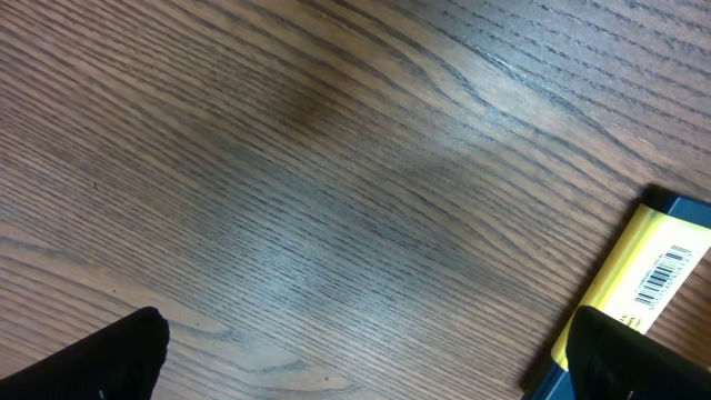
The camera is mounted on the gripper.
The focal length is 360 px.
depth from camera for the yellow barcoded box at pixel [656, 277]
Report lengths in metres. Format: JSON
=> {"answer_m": 0.134}
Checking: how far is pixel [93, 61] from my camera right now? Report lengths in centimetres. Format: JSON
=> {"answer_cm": 14.1}
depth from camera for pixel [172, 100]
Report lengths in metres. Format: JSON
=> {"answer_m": 0.143}
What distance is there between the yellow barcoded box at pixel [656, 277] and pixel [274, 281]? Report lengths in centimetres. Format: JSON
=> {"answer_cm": 15.5}
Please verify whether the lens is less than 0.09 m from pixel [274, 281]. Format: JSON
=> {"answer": false}
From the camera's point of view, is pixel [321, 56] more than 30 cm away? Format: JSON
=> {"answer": false}
